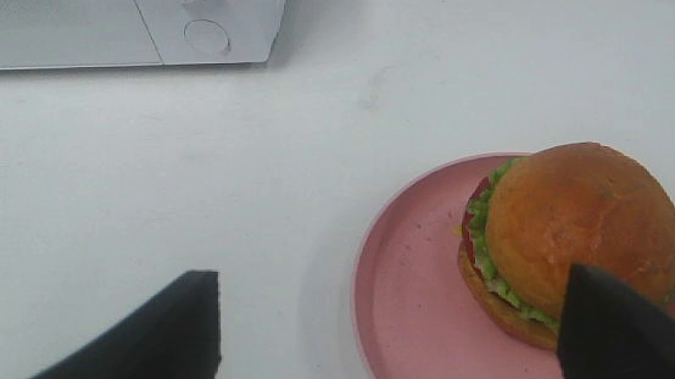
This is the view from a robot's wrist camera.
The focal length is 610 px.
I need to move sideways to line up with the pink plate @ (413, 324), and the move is 1.9 cm right.
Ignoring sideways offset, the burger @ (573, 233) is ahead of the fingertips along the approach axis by 16.5 cm.
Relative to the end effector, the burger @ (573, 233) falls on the right.
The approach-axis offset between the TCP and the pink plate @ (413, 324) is 21.4 cm.
